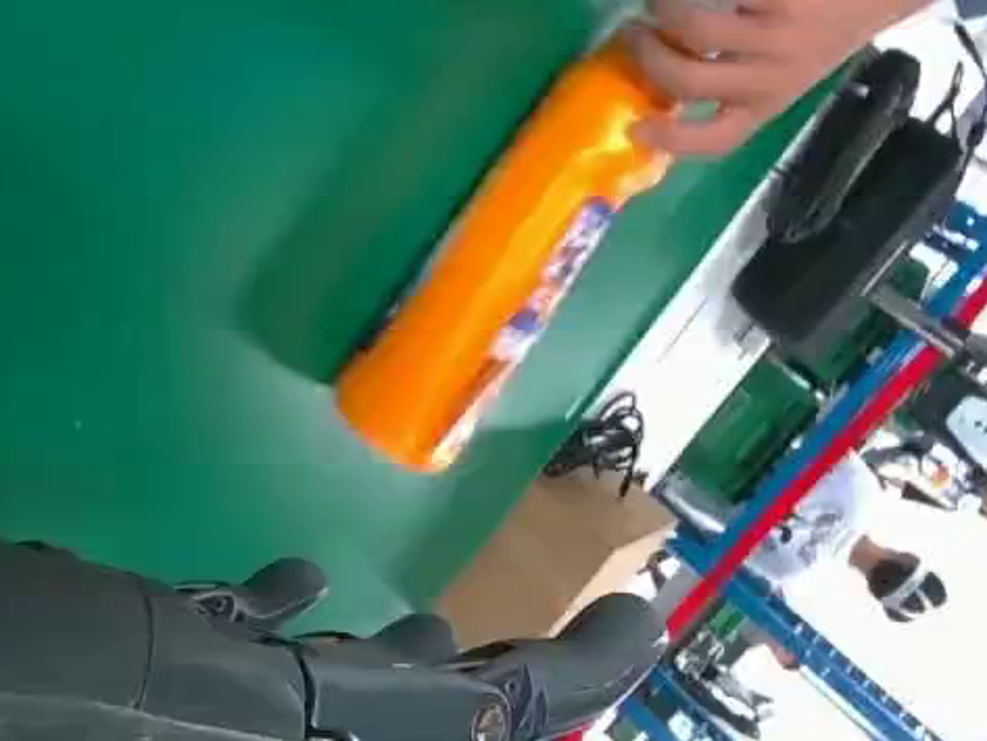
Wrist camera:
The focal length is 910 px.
Prompt: From end to end, how long is the bottle?
Response: 23.0 centimetres

Prompt: What would you say the width of the bottle is?
Response: 6.9 centimetres

Prompt: which is nearer, the cardboard box or the bottle
Response: the bottle

